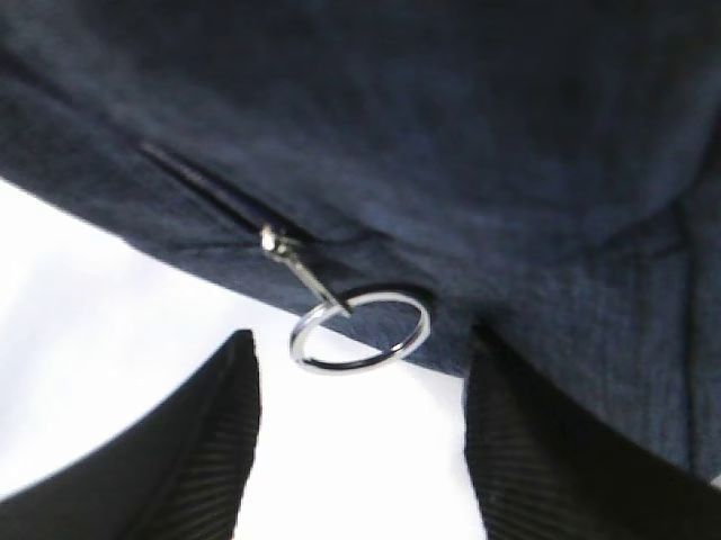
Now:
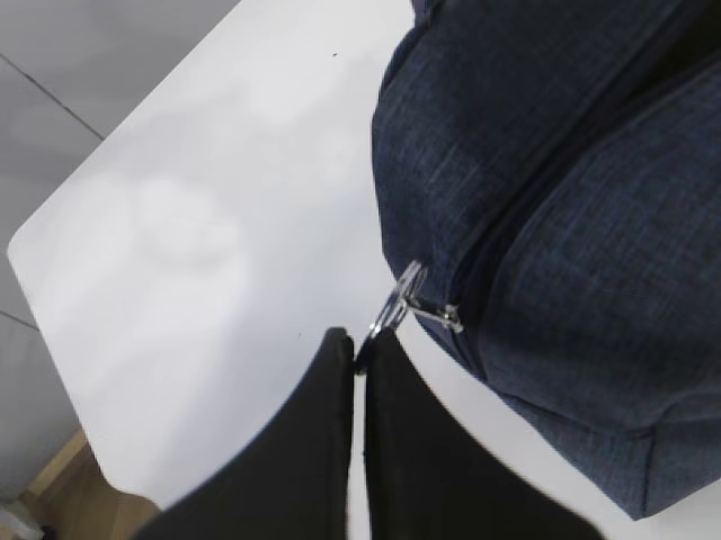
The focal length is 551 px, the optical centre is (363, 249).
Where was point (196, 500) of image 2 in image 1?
on the gripper
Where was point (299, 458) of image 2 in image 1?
on the gripper
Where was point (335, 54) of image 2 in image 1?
out of view
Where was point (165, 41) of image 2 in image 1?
out of view
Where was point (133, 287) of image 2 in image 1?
out of view
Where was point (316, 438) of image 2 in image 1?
on the gripper
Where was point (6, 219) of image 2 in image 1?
out of view
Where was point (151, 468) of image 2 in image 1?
out of view
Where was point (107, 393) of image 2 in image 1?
out of view
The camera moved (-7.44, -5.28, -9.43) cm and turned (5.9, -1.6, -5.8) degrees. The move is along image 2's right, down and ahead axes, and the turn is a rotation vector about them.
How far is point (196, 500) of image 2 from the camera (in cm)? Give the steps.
Same point in image 1: it moves with the camera, so can't triangulate
Estimated depth ≈ 6.2 cm
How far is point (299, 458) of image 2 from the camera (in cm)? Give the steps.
Same point in image 1: it moves with the camera, so can't triangulate
Estimated depth ≈ 7.2 cm
